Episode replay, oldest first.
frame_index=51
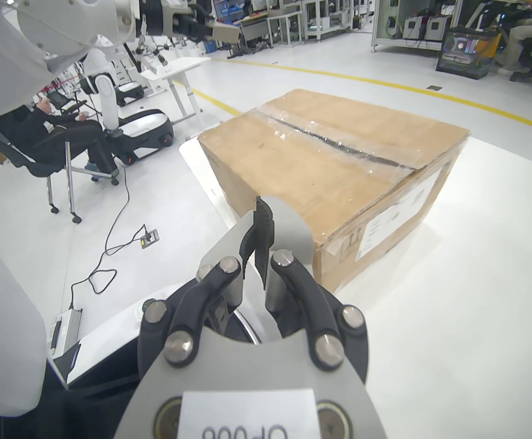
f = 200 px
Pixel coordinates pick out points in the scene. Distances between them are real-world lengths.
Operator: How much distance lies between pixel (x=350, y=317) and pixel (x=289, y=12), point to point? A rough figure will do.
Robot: About 601 cm.
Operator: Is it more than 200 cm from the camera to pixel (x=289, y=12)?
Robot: Yes.
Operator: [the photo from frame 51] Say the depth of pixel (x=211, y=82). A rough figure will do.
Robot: About 363 cm.
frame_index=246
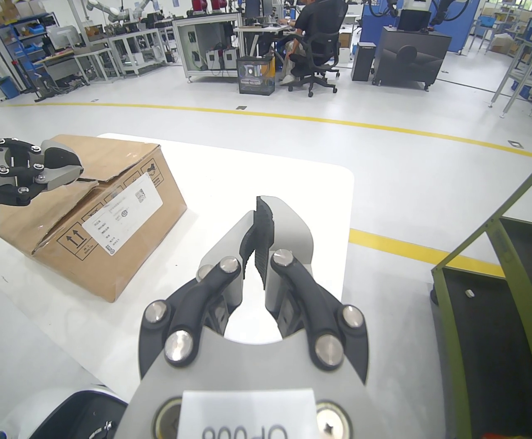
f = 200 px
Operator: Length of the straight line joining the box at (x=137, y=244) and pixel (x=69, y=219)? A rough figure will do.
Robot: About 12 cm.
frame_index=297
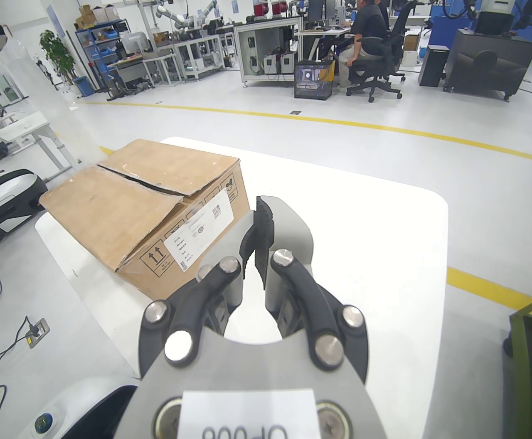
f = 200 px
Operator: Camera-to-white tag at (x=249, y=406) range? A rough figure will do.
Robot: About 5 cm.
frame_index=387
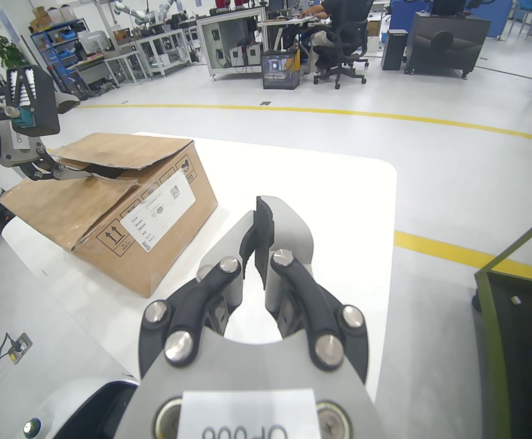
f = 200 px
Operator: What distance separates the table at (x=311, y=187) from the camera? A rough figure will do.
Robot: About 46 cm.
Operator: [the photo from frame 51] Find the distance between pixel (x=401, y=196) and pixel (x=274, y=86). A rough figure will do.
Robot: About 309 cm.
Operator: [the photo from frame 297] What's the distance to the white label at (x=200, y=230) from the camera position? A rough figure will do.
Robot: About 31 cm.
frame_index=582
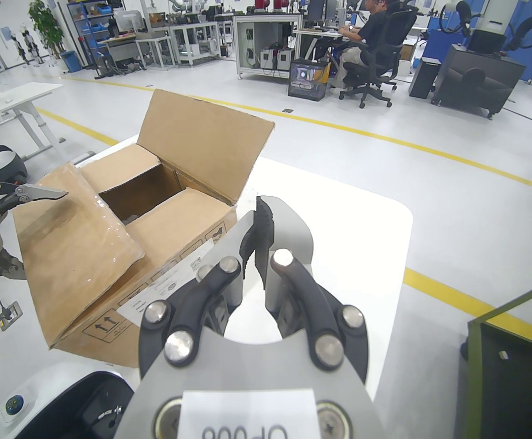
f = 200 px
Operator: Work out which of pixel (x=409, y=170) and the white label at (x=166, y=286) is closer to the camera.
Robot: The white label at (x=166, y=286).
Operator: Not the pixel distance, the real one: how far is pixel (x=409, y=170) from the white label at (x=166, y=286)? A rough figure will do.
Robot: About 189 cm.
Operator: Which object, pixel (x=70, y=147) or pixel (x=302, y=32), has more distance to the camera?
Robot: Pixel (x=302, y=32).
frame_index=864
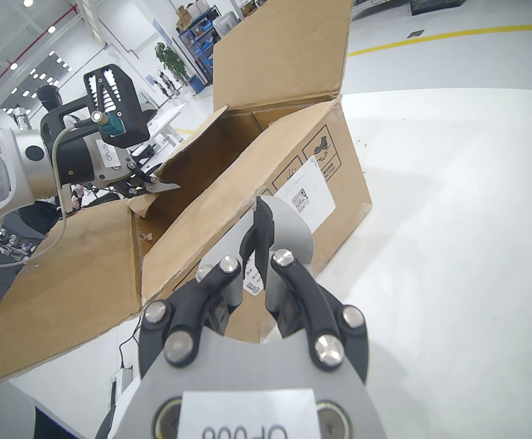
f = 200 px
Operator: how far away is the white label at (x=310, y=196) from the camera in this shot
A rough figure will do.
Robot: About 19 cm.
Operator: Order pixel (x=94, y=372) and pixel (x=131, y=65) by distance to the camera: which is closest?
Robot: Pixel (x=94, y=372).
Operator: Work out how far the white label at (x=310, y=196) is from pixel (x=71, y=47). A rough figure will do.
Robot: About 899 cm.
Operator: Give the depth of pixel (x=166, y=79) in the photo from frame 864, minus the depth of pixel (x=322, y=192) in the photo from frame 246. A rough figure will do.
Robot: 531 cm.
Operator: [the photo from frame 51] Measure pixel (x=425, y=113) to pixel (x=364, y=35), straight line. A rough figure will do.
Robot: About 343 cm.
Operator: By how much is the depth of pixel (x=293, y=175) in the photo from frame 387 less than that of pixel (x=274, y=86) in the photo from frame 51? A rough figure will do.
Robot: 225 cm.
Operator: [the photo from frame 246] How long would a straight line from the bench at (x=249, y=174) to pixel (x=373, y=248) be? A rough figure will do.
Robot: About 85 cm.
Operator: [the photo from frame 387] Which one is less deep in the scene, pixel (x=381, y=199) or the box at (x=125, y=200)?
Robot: The box at (x=125, y=200).
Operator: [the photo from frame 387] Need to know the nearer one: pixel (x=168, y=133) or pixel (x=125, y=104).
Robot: Pixel (x=168, y=133).
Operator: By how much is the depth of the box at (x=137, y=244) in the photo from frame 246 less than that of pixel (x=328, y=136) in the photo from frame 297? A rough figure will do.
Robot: 152 cm.
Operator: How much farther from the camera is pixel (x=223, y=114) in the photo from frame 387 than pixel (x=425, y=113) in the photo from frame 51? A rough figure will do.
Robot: 81 cm.
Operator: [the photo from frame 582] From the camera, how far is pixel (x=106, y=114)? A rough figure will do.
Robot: About 262 cm.
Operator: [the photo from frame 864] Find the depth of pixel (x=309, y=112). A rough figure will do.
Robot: About 19 cm.
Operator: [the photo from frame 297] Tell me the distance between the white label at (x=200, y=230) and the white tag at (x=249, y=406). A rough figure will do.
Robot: About 28 cm.
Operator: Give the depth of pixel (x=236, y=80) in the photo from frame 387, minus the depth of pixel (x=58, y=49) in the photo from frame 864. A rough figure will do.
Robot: -195 cm.
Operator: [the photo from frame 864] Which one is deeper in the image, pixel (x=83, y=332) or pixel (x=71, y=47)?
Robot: Pixel (x=71, y=47).
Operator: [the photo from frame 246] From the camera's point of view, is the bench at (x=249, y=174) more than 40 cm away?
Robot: Yes.
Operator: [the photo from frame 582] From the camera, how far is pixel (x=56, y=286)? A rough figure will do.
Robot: About 19 cm.
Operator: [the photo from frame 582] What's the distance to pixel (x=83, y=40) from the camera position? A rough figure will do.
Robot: About 406 cm.
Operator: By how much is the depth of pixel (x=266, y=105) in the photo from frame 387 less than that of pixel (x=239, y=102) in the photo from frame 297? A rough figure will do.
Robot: 55 cm.
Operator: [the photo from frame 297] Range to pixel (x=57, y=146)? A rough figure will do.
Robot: About 161 cm.
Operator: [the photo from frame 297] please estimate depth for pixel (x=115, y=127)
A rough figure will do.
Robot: About 301 cm.
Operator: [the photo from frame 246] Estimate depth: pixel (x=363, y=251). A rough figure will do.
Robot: About 103 cm.
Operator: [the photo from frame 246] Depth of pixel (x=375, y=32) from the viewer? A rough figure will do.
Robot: About 307 cm.
